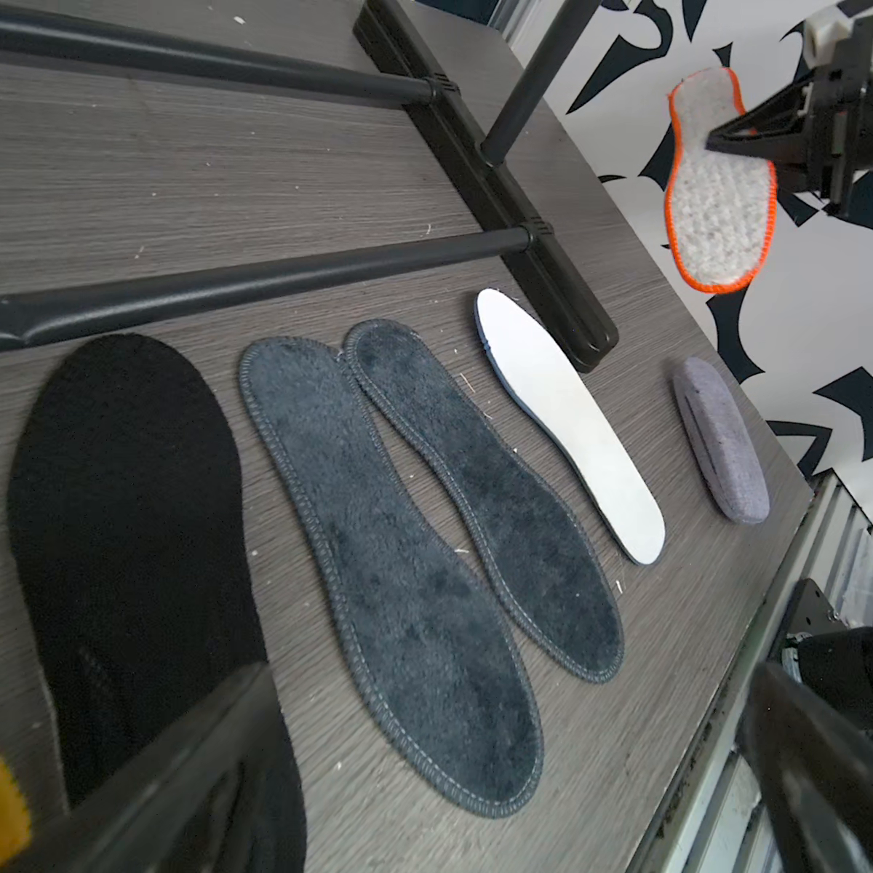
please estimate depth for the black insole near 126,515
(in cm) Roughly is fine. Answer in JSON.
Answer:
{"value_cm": 19}
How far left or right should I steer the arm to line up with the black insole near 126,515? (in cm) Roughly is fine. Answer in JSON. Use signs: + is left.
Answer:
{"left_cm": 15}
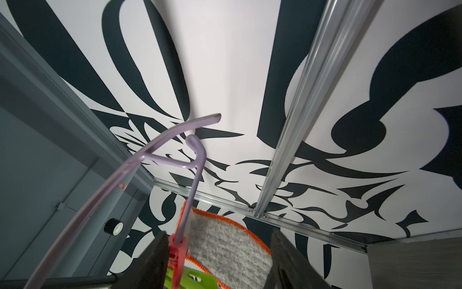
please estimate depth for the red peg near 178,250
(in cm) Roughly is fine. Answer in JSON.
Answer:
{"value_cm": 8}
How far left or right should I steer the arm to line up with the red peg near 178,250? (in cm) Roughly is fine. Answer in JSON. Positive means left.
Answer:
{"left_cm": 2}
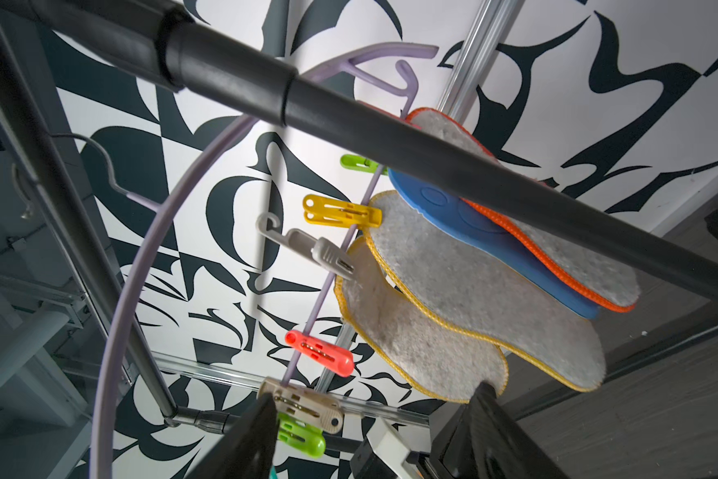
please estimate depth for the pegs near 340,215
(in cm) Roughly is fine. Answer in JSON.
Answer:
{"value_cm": 19}
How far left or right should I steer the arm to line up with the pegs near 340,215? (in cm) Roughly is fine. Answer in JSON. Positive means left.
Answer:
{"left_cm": 3}
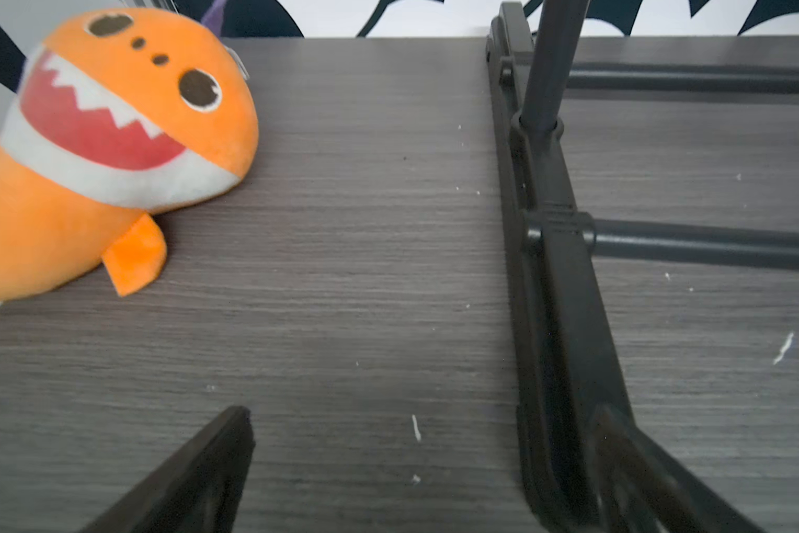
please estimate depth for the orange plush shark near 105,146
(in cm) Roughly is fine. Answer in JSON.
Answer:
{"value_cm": 18}
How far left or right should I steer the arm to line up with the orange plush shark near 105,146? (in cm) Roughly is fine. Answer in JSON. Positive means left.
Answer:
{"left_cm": 16}
